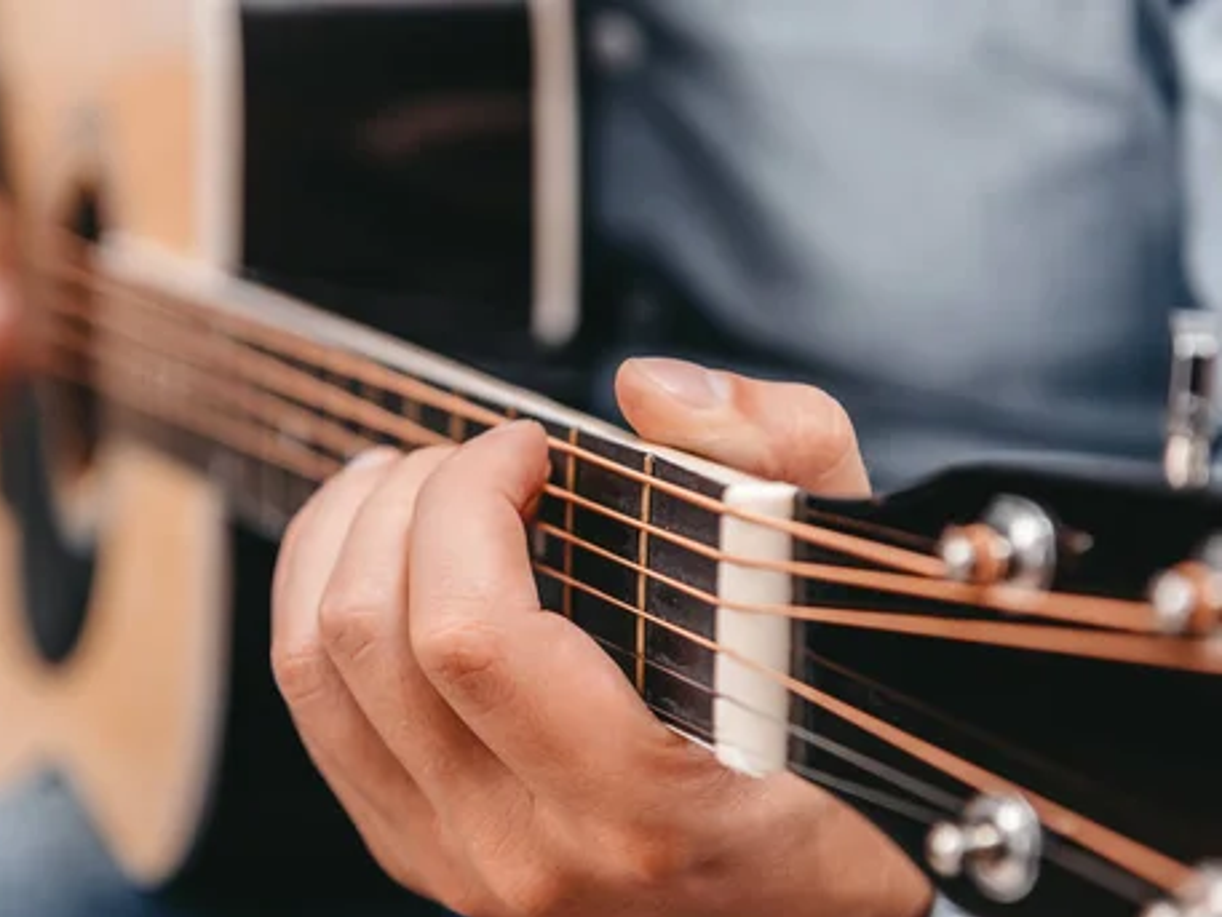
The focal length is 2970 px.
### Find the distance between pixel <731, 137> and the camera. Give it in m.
0.550 m

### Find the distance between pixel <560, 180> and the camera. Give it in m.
0.571 m

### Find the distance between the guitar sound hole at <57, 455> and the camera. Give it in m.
0.665 m

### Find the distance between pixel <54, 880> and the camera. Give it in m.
0.613 m

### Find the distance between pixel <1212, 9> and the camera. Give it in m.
0.431 m

